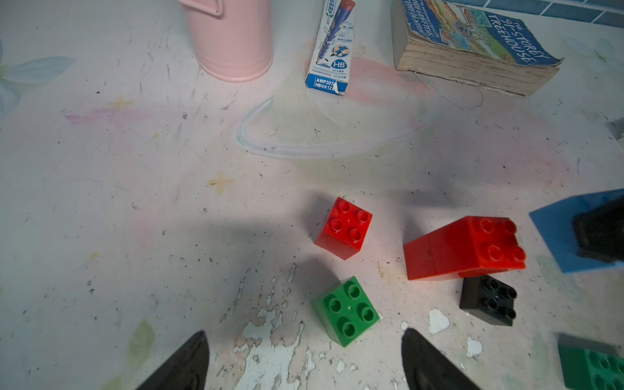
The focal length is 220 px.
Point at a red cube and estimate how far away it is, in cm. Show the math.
Position in the image: (341, 237)
Opposite edges: (326, 220), (363, 240)
Size in the image = sqrt((363 - 326)^2 + (240 - 220)^2) = 42 px
Actual size ≈ 3.2 cm
Depth = focal length * actual size / size in the image = 220 * 3.2 / 42 = 16.8 cm
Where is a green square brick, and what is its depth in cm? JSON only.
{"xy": [345, 310], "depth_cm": 15.0}
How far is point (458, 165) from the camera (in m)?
0.255
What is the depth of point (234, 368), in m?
0.165
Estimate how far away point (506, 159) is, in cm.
26.8
